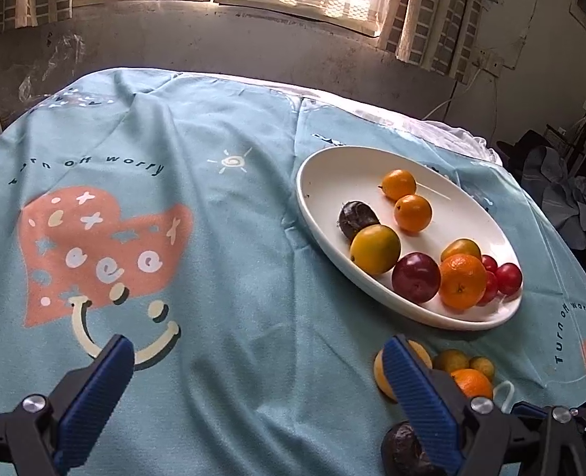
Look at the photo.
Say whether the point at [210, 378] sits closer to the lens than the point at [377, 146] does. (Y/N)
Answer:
Y
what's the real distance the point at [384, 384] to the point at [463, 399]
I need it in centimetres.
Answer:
11.4 centimetres
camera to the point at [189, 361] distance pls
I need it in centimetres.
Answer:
15.9 centimetres
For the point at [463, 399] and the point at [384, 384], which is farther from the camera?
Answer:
the point at [384, 384]
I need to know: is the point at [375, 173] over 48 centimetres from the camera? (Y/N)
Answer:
N
